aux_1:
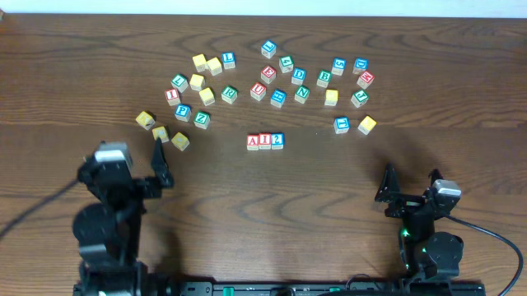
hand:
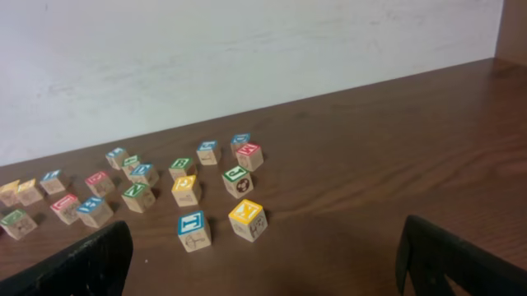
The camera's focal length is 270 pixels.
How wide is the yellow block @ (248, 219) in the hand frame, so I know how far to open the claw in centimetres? approximately 4.2cm
